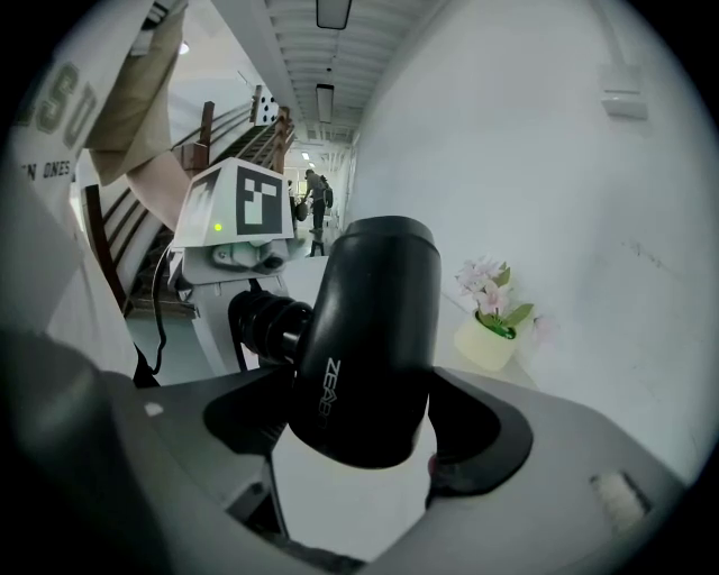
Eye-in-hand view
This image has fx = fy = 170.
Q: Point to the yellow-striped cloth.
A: not in the image
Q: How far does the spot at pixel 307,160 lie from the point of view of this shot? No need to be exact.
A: approx. 135 inches
